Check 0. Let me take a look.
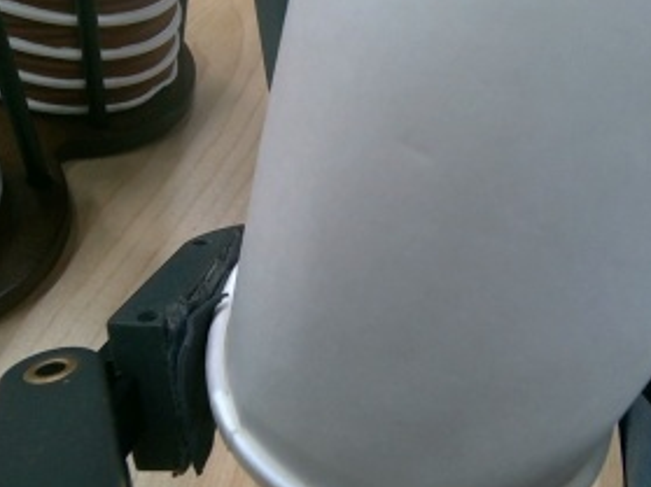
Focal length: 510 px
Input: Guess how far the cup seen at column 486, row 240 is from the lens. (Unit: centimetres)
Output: 4.8 cm
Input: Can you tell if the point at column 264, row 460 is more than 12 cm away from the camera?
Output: no
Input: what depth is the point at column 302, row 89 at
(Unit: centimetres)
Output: 5.5 cm
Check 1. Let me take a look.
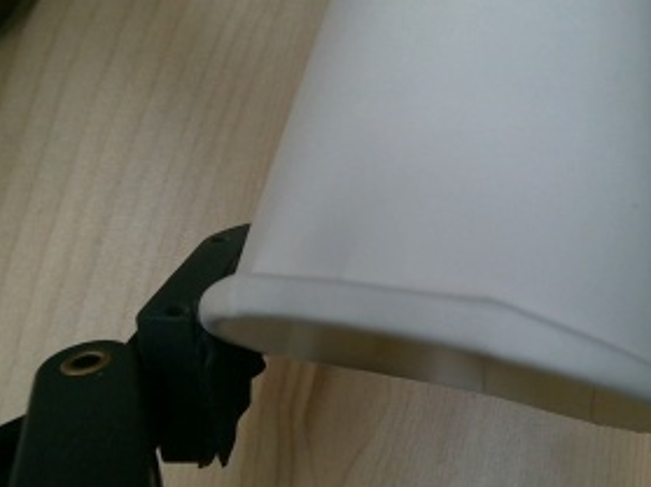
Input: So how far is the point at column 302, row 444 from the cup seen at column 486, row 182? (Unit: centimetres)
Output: 10.6 cm
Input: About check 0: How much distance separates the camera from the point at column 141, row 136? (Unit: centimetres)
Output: 23.4 cm
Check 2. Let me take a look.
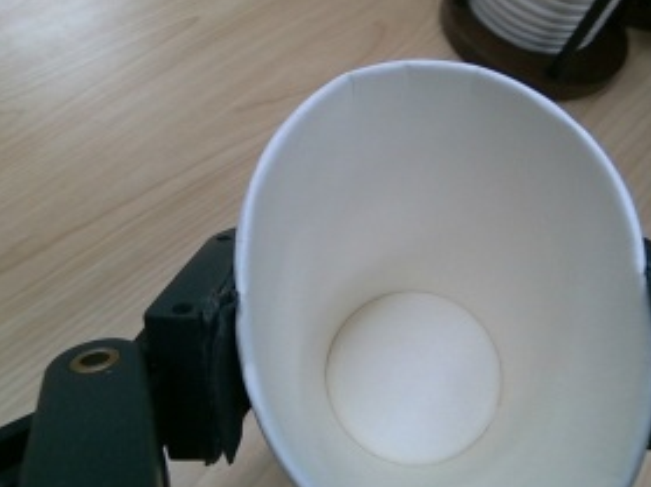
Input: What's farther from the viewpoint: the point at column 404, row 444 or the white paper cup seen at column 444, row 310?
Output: the white paper cup seen at column 444, row 310
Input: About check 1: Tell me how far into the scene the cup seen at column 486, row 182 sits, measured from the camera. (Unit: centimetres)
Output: 5.5 cm
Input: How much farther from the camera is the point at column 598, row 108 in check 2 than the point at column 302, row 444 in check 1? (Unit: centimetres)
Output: 11.9 cm
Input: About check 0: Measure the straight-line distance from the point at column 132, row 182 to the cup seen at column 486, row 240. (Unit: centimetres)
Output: 20.4 cm
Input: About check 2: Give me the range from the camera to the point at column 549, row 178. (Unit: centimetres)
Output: 9.1 cm
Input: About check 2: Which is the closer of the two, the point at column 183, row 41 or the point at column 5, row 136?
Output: the point at column 5, row 136
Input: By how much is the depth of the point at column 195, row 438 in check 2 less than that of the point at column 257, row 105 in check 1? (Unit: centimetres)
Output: 7.9 cm
